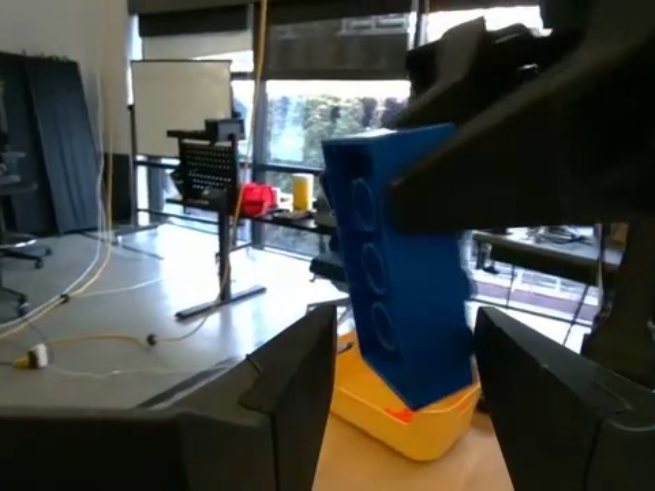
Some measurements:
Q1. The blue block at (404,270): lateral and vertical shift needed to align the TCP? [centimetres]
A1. left 0.2 cm, up 1.7 cm

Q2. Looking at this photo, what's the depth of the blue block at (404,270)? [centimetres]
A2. 9.8 cm

